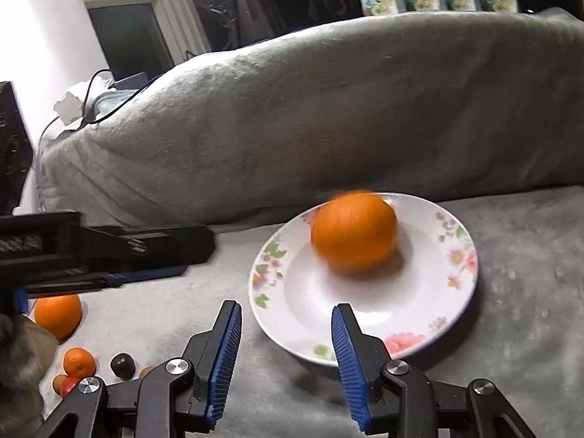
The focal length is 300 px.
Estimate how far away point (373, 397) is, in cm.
6.8
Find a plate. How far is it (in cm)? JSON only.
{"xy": [411, 299], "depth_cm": 20.5}
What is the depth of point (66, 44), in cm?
43.1
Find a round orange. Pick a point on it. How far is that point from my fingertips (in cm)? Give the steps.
Where the fingertips would meet: pixel (285, 316), depth ≈ 12.9 cm
Round orange: pixel (354, 229), depth ≈ 21.0 cm
Forward = object depth - fingertip depth = 21.0 - 12.9 = 8.1 cm
Right of the fingertips ≈ 5.0 cm
Down from the fingertips ≈ -4.0 cm
Total distance = √(forward² + right² + down²) = √(8.1² + 5.0² + (-4.0)²) = 10.3 cm
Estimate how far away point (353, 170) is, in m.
0.29
